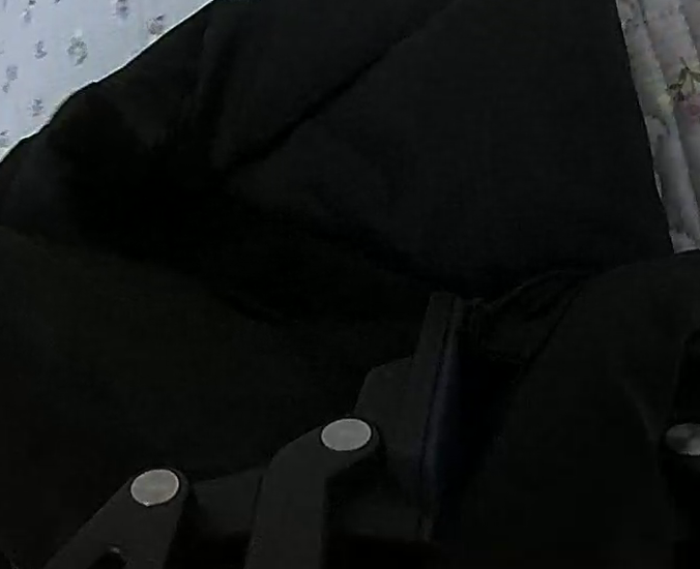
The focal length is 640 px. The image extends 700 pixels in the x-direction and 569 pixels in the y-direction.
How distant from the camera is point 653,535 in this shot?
7.3cm

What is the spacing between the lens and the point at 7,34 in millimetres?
332

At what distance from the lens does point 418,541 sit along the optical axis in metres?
0.07

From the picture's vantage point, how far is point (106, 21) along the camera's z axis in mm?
269

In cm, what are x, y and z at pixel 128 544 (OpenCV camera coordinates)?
(-2.8, 3.2, 7.1)

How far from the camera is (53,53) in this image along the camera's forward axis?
11.74 inches

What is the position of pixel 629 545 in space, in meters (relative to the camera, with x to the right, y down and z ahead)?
(0.033, 0.036, 0.073)

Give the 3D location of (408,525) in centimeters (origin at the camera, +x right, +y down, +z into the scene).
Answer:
(0.6, 3.0, 7.7)

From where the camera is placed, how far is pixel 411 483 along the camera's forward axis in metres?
0.08

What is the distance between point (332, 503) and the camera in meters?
0.08

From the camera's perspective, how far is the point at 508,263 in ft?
0.42

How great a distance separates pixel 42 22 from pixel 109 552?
32.2cm

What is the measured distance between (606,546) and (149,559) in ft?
0.18

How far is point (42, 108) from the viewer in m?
0.30
